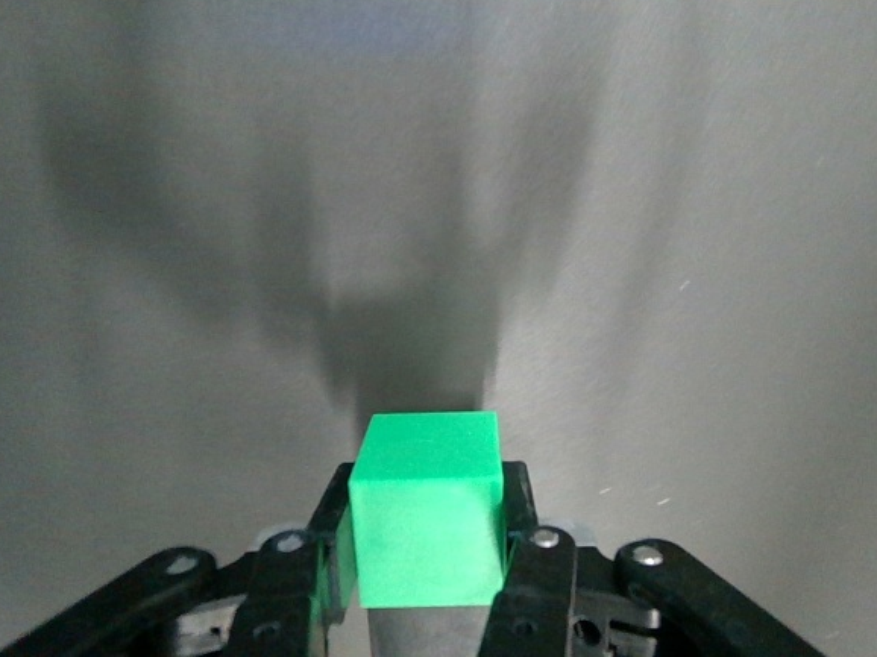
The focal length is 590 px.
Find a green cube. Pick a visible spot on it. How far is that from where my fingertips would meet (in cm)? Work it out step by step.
Where the fingertips would meet: pixel (433, 521), depth ≈ 16.4 cm
Green cube: pixel (427, 478), depth ≈ 13.6 cm
Forward = object depth - fingertip depth = 13.6 - 16.4 = -2.8 cm
Right of the fingertips ≈ 0.0 cm
Down from the fingertips ≈ -2.1 cm
Straight-line distance = √(forward² + right² + down²) = √((-2.8)² + 0.0² + (-2.1)²) = 3.5 cm
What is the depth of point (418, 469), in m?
0.139
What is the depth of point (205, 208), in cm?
15.9
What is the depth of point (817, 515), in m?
0.214
